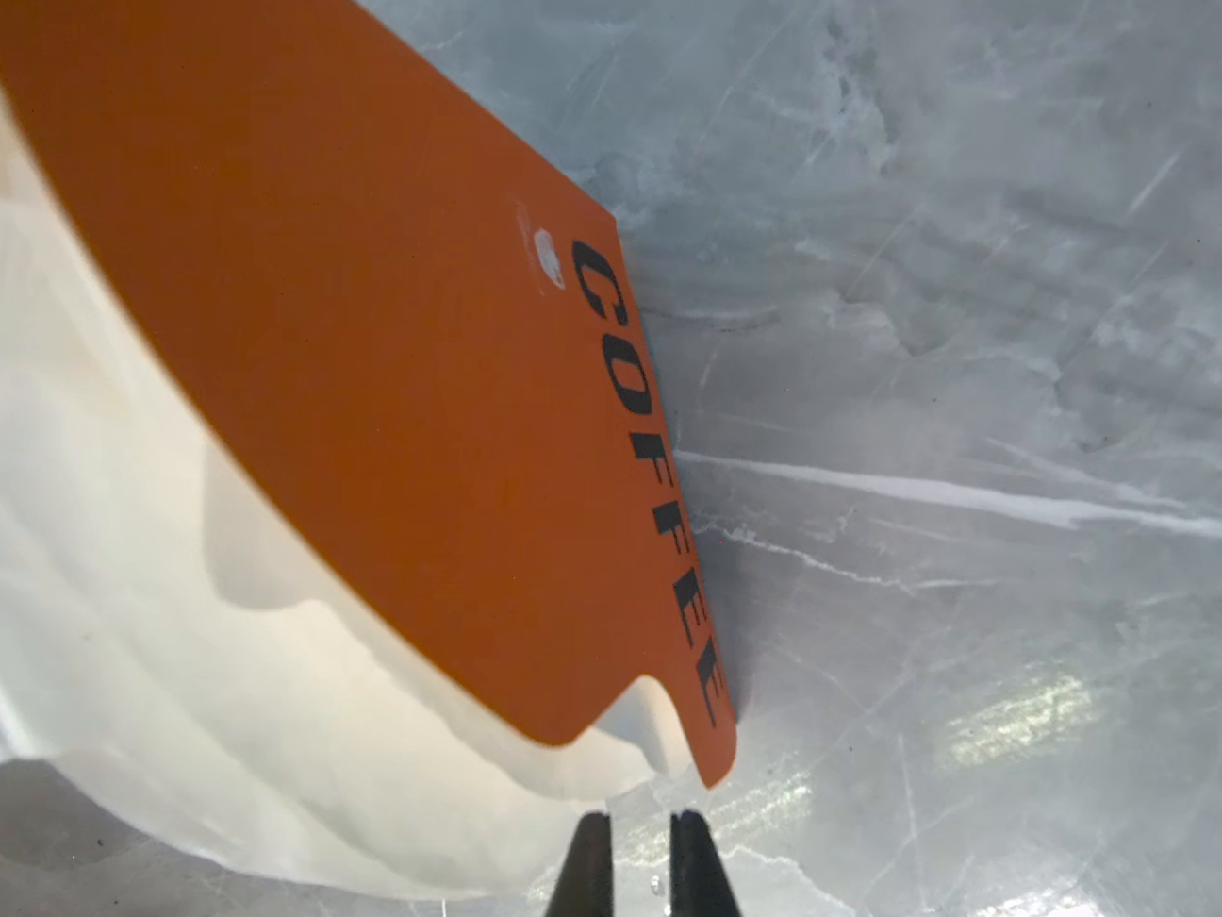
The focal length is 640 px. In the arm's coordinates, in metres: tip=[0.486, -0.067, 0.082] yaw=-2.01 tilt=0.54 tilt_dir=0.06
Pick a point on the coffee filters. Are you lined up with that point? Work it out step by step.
Coffee filters: at (112, 622)
Going straight down, the gripper lands at: (695, 747)
Offset right in the picture ~ -0.044 m
Offset up in the picture ~ 0.038 m
Picture right, in the arm's axes = (cos(yaw), sin(yaw)) = (cos(-2.01), sin(-2.01)) = (-0.425, -0.905)
Picture up, in the arm's axes = (-sin(yaw), cos(yaw)) = (0.905, -0.425)
Move = offset right * picture right + offset up * picture up = -0.044 * (-0.425, -0.905) + 0.038 * (0.905, -0.425) = (0.053, 0.024) m
New position = tip + move = (0.486, -0.067) + (0.053, 0.024) = (0.539, -0.043) m
Length of the move = sqrt(0.053**2 + 0.024**2) = 0.058 m
Lined up (within 0.02 m)? 0.058 >= 0.02, so no
